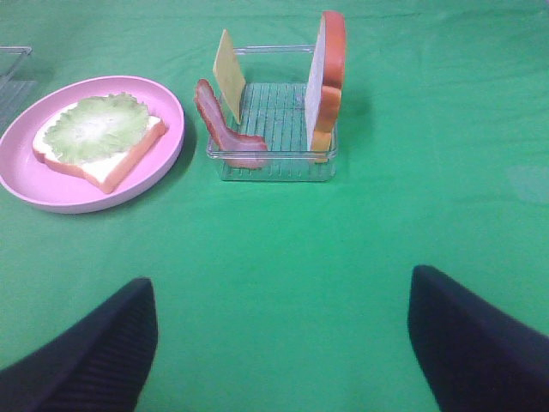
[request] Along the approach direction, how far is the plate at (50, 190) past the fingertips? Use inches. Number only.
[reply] 13.5
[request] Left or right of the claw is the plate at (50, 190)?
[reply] left
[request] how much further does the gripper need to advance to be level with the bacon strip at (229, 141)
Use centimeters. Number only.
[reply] 36.0
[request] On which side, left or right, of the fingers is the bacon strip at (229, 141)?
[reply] left
